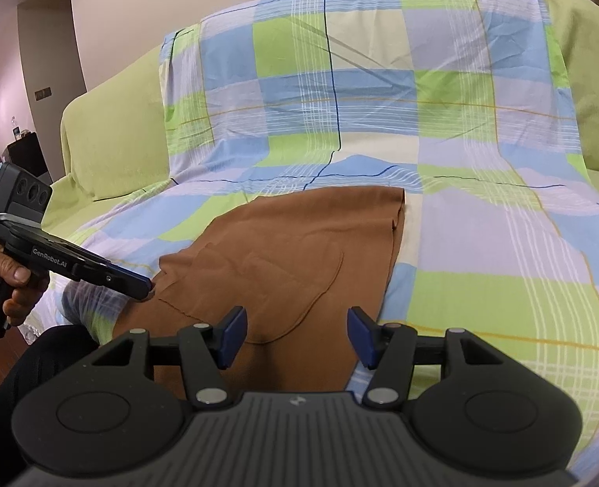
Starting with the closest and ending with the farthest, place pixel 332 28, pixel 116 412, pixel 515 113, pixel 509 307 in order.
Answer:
pixel 116 412 → pixel 509 307 → pixel 515 113 → pixel 332 28

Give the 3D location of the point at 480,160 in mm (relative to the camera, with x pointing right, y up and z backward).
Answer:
(318, 146, -426)

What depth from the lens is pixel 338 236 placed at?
0.936 ft

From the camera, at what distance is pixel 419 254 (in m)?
0.248

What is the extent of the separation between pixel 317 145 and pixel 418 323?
522 mm

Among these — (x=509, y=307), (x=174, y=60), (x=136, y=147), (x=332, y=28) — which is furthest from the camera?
(x=136, y=147)

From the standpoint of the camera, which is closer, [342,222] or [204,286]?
[204,286]

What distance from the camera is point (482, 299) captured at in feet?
0.603

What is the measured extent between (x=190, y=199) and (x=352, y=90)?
39.5 centimetres

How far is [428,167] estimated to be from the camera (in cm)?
42.1

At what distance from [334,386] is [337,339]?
0.033 m

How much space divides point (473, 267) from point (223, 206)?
34.8 centimetres

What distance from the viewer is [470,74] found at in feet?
1.446

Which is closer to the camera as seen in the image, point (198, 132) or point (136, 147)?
point (198, 132)

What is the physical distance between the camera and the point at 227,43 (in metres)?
0.577

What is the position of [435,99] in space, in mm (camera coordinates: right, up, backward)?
(277, 293, -497)

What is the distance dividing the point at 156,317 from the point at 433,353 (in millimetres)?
219

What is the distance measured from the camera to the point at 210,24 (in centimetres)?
57.8

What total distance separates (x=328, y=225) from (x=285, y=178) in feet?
0.716

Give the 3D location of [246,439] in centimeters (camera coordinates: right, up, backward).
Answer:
(-0.9, -3.4, -4.2)

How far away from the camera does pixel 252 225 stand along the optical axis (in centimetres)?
32.6

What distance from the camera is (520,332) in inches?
5.79

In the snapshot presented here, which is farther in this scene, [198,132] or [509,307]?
[198,132]
